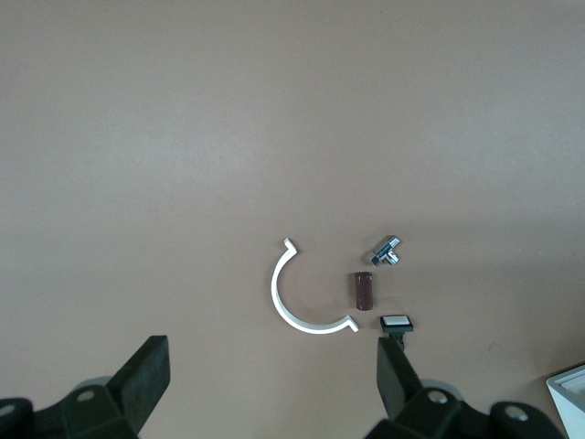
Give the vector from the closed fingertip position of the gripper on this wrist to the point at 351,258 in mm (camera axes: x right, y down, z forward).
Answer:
(108, -1, 456)

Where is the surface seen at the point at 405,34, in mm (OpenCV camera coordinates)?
(179, -308, 573)

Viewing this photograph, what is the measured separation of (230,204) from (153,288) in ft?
0.696

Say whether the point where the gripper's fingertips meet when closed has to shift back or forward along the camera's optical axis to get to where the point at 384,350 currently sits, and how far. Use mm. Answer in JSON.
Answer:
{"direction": "back", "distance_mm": 22}

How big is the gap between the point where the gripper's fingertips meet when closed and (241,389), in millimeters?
559

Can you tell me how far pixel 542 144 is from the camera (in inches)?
23.00

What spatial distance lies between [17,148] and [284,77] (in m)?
0.488

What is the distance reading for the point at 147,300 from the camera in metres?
0.645

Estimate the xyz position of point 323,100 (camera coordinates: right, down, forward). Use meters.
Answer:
(0.046, -0.206, 0.591)

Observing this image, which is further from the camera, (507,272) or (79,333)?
(79,333)

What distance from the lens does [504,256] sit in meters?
0.609

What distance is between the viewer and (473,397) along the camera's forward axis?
64.1 cm

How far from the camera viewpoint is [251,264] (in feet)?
2.064

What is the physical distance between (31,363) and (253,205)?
525 millimetres

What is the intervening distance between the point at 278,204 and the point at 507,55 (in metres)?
0.447

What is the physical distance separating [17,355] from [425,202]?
2.640 ft

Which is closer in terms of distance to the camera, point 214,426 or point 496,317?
point 496,317

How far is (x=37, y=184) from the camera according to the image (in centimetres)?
62.8

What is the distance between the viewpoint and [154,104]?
1.979 ft

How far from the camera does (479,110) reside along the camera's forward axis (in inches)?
22.93

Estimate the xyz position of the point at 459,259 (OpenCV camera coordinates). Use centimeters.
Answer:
(28.4, 6.2, 61.2)

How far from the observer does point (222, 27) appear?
584 mm

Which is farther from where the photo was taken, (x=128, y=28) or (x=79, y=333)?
(x=79, y=333)

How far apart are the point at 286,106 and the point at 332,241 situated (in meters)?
0.243

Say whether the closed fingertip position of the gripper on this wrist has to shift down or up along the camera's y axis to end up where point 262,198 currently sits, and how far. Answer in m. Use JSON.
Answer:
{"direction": "up", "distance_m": 0.105}
